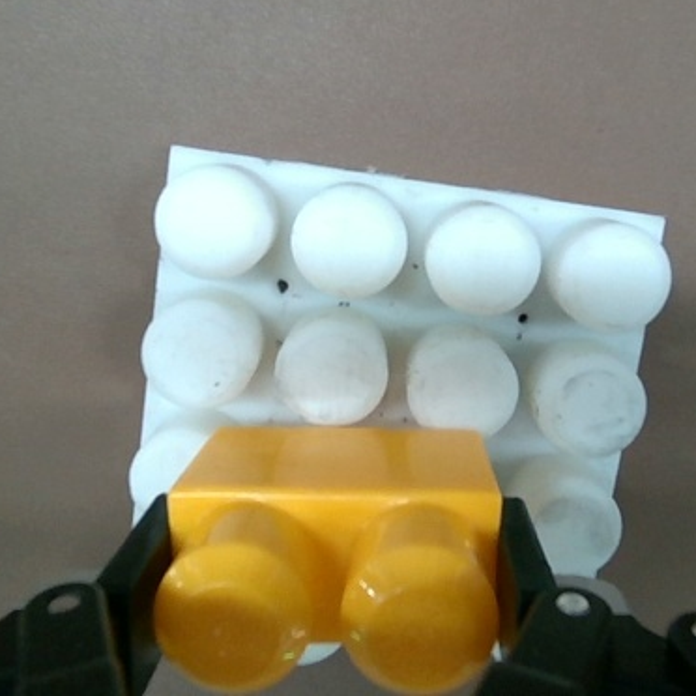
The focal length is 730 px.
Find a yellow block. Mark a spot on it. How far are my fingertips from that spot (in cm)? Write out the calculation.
Where the fingertips would meet: pixel (340, 529), depth ~ 16.4 cm
Yellow block: pixel (319, 536), depth ~ 13.4 cm
Ahead = object depth - fingertip depth = 13.4 - 16.4 = -3.0 cm
Right of the fingertips ~ -0.2 cm
Down from the fingertips ~ -1.0 cm
Total distance = sqrt(ahead**2 + right**2 + down**2) = sqrt((-3.0)**2 + (-0.2)**2 + (-1.0)**2) = 3.2 cm
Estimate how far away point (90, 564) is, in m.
0.202
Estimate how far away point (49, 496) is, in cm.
19.9
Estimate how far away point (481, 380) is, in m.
0.172
